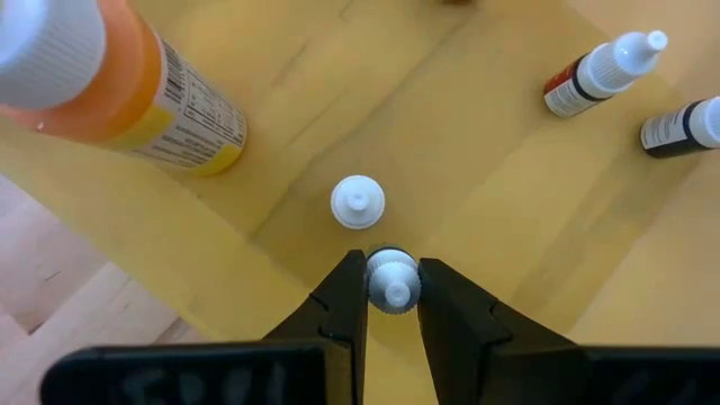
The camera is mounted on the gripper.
is the small white-capped bottle at column 393, row 277 nearer to camera compared to pixel column 678, row 129
True or false?
=> true
is pixel column 615, row 79 nearer to camera compared to the orange bottle at column 124, row 83
True or false?
=> false
is pixel column 299, row 133 nearer to camera compared to pixel column 597, row 79
True or false?
=> false
is pixel column 402, row 143 nearer to camera compared to pixel column 464, row 289
True or false?
=> false
Report the depth value at pixel column 345, row 320.
=> approx. 7 cm
how far the orange bottle at column 124, row 83 from the small white-capped bottle at column 393, row 277
=> approx. 7 cm
Not the pixel distance, the real one: how far is pixel column 464, row 289 from pixel column 597, row 79?
=> approx. 10 cm
Pixel column 299, row 133 is how far from pixel column 345, row 320?
=> approx. 10 cm
